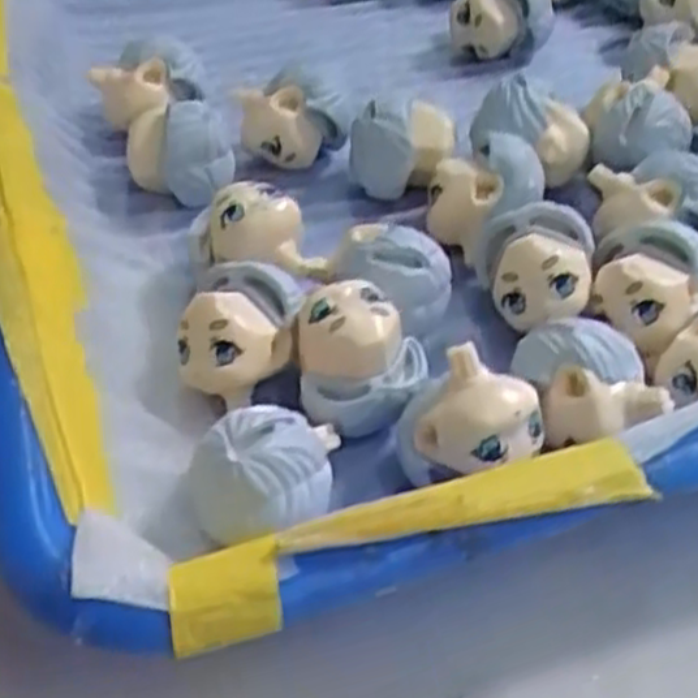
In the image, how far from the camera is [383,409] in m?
0.18

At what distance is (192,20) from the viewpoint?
0.32 m

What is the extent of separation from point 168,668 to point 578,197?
15.8 centimetres

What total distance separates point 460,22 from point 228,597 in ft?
0.63

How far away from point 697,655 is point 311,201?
0.431 ft

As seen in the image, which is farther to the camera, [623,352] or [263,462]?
[623,352]

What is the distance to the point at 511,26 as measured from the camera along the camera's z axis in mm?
274

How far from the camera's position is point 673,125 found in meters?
0.23

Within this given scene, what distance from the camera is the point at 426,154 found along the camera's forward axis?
0.748 ft

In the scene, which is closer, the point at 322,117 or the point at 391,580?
the point at 391,580

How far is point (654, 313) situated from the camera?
0.638 feet

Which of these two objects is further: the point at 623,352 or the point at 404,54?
the point at 404,54

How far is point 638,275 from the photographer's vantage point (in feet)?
0.64

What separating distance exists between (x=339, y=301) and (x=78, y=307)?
51mm

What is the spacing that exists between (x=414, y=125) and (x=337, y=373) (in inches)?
2.88

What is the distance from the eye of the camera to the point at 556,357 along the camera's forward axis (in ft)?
0.59

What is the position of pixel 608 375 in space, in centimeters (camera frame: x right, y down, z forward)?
(4.6, 0.5, 17.8)

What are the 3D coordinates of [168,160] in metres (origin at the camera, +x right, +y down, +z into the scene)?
(-0.042, -0.044, 0.228)

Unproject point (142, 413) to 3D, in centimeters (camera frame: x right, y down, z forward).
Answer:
(-3.9, 1.2, 18.4)

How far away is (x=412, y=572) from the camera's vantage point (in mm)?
148

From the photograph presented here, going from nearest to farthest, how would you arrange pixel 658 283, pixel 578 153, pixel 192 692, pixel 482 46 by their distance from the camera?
pixel 192 692 < pixel 658 283 < pixel 578 153 < pixel 482 46

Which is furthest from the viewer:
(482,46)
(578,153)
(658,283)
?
(482,46)
